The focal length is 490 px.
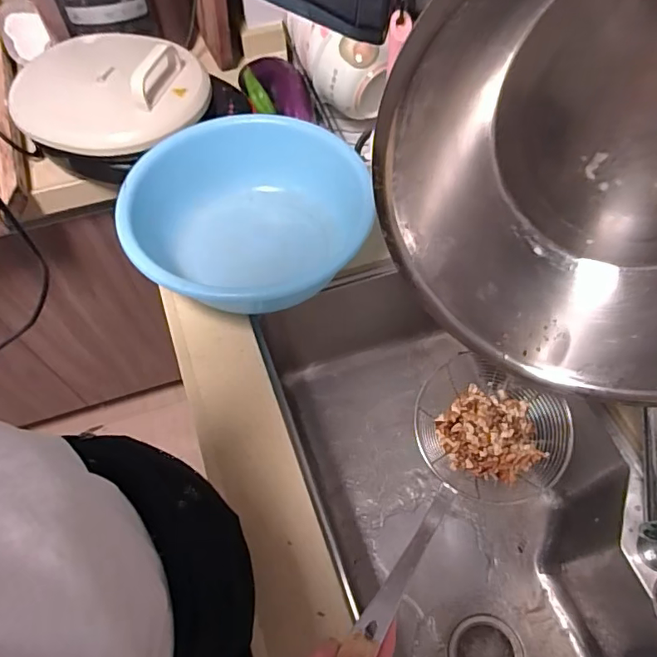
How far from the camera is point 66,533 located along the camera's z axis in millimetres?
215

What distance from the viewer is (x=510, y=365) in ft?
1.41

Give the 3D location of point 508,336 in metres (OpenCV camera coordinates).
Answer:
(0.162, 0.012, 0.433)

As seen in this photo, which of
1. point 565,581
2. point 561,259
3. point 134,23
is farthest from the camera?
point 134,23

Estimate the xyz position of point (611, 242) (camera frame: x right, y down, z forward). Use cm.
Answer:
(24.8, -6.9, 43.4)

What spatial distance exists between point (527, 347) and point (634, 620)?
445mm

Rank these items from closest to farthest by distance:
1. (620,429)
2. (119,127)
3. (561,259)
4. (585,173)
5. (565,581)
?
(585,173), (561,259), (620,429), (565,581), (119,127)

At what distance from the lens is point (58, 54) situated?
3.055 feet

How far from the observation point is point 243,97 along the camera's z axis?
3.154 feet

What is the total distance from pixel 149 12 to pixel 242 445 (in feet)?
2.75

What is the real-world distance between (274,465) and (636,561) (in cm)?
46.2

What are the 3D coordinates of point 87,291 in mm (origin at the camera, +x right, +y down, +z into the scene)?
(-539, -68, 1161)

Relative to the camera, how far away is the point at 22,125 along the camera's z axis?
2.769 ft

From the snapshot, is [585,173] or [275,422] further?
[275,422]

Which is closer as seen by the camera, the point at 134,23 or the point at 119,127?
the point at 119,127

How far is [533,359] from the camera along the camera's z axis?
0.42 meters

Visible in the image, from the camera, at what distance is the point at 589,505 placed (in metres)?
0.67

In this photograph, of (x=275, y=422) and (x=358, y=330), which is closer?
(x=275, y=422)

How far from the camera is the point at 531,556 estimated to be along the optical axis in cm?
73.5

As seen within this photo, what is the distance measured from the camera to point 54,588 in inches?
7.90

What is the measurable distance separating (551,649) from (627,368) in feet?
1.72

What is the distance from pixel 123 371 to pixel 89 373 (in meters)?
0.08

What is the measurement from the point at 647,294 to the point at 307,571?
436mm
